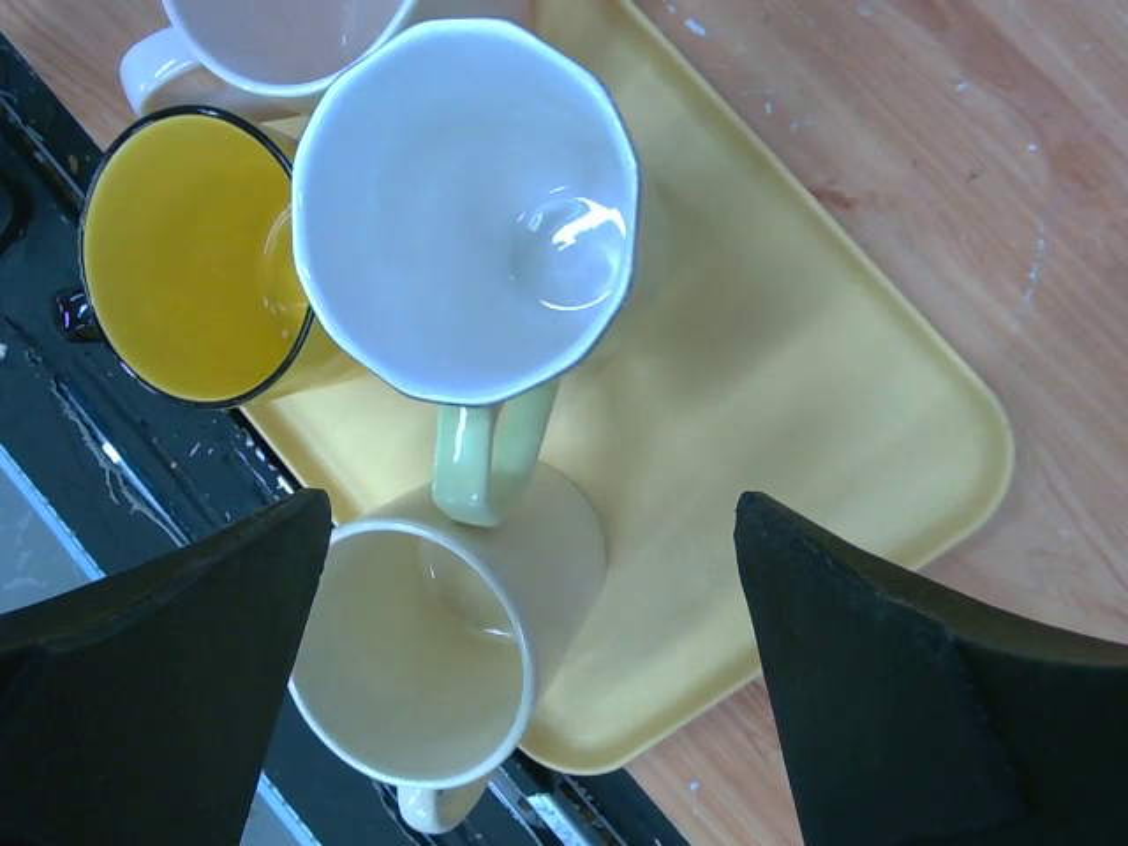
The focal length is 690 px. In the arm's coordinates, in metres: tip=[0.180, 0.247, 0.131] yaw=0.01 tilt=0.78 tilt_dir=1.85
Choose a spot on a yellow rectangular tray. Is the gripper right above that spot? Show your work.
Yellow rectangular tray: at (781, 374)
Going straight down, the gripper lands at: (622, 432)
Gap right in the image ≈ 0.057 m
Gap up in the image ≈ 0.023 m
Image right, in the arm's axes = (cos(yaw), sin(yaw)) = (cos(0.01), sin(0.01)) = (1.000, 0.010)
Image up, in the arm's axes = (-sin(yaw), cos(yaw)) = (-0.010, 1.000)
Move = gap right · image right + gap up · image up = 0.057 · (1.000, 0.010) + 0.023 · (-0.010, 1.000) = (0.057, 0.024) m
Target = tip + move = (0.180, 0.247) + (0.057, 0.024) = (0.237, 0.271) m
Length of the move = √(0.057² + 0.024²) = 0.062 m
Lined up (within 0.02 m)? 0.062 ≥ 0.02, so no
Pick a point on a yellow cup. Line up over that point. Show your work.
Yellow cup: at (198, 300)
Going straight down, the gripper lands at: (622, 432)
Gap right in the image ≈ -0.146 m
Gap up in the image ≈ 0.050 m
Image right, in the arm's axes = (cos(yaw), sin(yaw)) = (cos(0.01), sin(0.01)) = (1.000, 0.010)
Image up, in the arm's axes = (-sin(yaw), cos(yaw)) = (-0.010, 1.000)
Move = gap right · image right + gap up · image up = -0.146 · (1.000, 0.010) + 0.050 · (-0.010, 1.000) = (-0.146, 0.049) m
Target = tip + move = (0.180, 0.247) + (-0.146, 0.049) = (0.034, 0.296) m
Length of the move = √((-0.146)² + 0.049²) = 0.154 m
Lined up already (within 0.02 m)? 0.154 ≥ 0.02, so no
